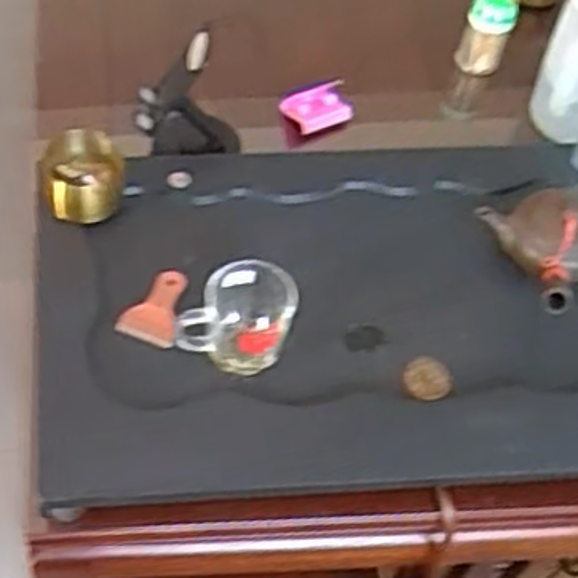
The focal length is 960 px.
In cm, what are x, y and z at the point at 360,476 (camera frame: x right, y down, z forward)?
(5.7, 15.2, 77.4)

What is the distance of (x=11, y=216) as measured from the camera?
168.0cm

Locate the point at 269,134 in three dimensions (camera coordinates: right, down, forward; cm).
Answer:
(-2.3, -16.4, 106.4)

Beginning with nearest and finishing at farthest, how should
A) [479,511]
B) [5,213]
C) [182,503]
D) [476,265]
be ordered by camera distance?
[182,503], [479,511], [476,265], [5,213]

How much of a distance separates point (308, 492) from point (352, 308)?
0.607 ft

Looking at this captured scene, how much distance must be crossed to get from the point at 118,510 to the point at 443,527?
287 millimetres

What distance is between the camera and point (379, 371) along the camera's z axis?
2.765 ft

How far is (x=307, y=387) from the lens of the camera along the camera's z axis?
826 mm

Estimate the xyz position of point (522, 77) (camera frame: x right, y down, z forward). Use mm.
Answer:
(279, -251, 1233)

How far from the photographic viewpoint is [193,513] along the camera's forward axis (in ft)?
2.50

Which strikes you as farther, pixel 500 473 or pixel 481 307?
pixel 481 307

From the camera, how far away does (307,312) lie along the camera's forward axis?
869 mm

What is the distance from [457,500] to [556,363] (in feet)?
0.50

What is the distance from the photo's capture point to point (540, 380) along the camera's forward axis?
0.85 meters

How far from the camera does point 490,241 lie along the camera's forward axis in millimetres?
939

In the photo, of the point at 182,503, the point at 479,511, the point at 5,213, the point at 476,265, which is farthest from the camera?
the point at 5,213

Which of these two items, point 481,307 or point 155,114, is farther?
point 155,114

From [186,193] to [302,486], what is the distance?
1.023 feet

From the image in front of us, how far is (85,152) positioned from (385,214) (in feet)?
0.95

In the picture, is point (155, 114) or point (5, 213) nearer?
point (155, 114)

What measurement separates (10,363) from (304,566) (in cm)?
76.2

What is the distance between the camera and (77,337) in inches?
34.30

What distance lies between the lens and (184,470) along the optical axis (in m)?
0.74
